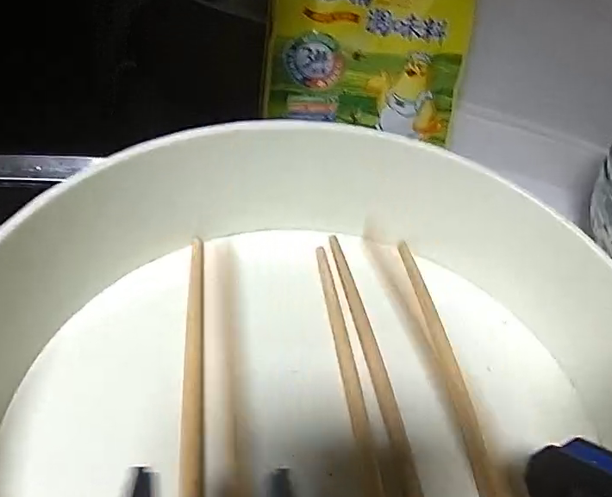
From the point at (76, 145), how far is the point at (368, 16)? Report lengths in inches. ~7.5 inches.
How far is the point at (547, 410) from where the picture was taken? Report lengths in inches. ~8.6 inches.
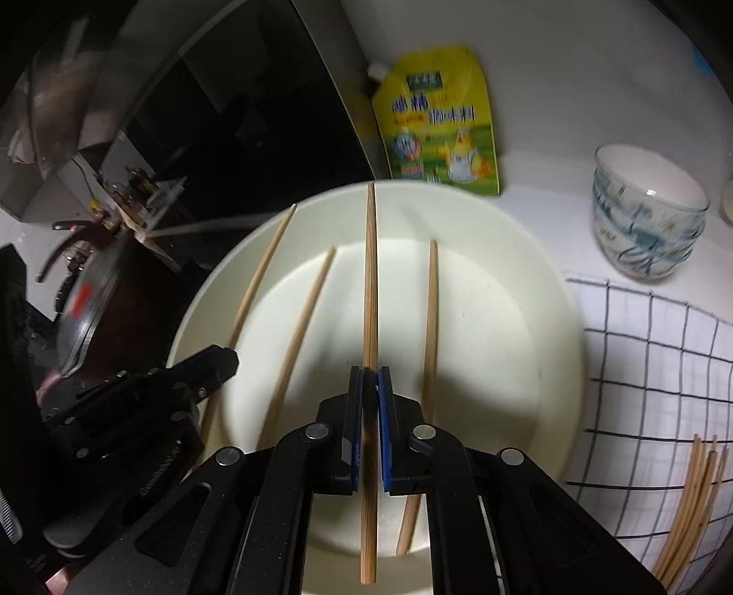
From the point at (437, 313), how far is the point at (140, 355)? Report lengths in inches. ~11.0 inches.
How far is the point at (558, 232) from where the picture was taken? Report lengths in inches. ~9.1 inches.
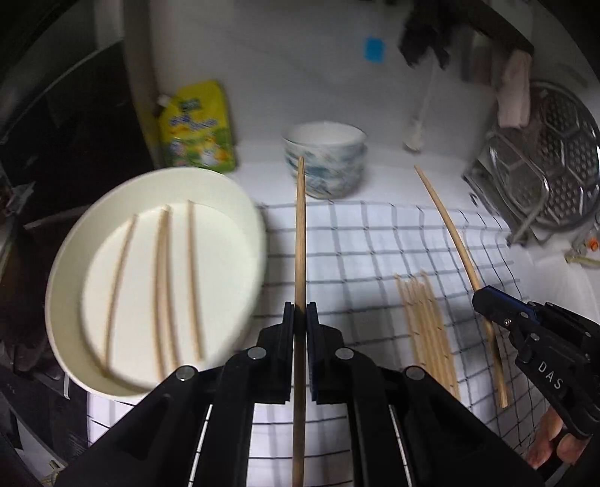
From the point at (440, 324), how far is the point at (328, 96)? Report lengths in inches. ~15.3 inches.
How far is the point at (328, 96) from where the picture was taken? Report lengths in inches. ~12.9 inches.
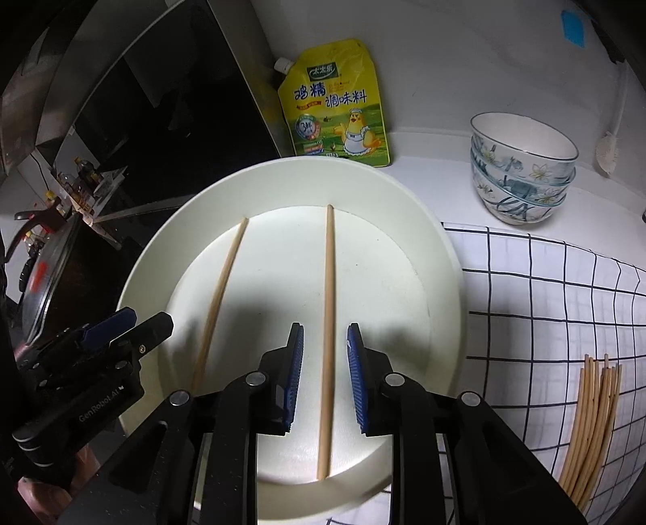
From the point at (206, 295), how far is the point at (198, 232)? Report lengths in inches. ~2.9 inches.
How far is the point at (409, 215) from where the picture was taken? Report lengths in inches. ~6.6 inches.
